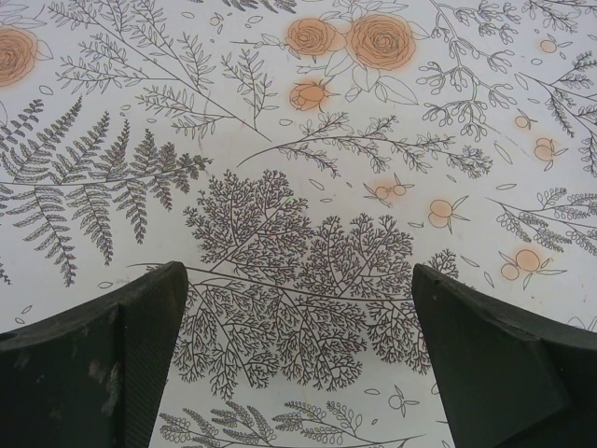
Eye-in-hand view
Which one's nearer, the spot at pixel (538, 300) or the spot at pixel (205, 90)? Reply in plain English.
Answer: Going with the spot at pixel (538, 300).
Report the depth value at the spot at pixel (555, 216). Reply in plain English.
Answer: It's roughly 18.3cm from the lens.
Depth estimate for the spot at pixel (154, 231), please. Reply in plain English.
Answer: Approximately 18.0cm.
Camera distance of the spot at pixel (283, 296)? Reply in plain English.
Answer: About 17.2cm.
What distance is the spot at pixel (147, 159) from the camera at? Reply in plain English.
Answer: I'd say 19.0cm.
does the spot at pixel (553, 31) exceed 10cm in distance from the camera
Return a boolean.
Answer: True
